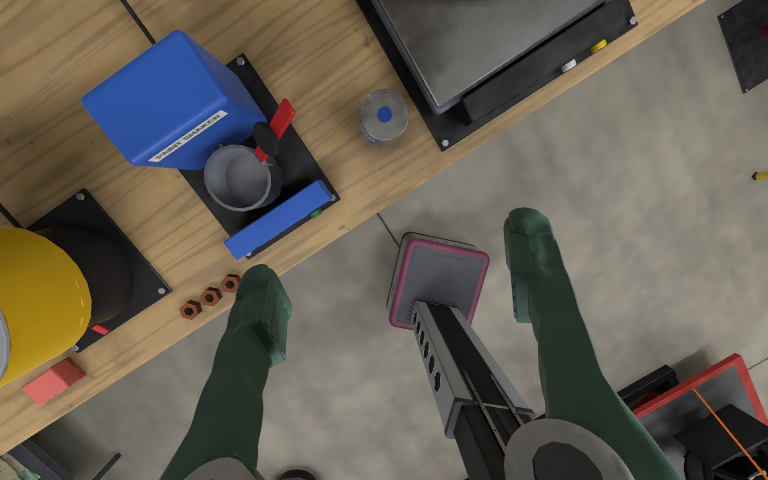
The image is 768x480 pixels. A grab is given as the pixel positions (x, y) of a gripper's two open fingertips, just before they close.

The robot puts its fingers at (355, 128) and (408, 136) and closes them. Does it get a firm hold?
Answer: Yes

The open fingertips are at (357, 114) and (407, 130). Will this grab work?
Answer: Yes

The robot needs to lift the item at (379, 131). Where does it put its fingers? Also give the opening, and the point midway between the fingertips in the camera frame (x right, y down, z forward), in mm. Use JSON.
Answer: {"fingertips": [[357, 111], [409, 127]], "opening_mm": 90, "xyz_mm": [-1, -202, 495]}

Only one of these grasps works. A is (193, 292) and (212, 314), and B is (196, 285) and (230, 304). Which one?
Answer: B

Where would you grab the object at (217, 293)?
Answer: [[203, 284], [223, 306]]

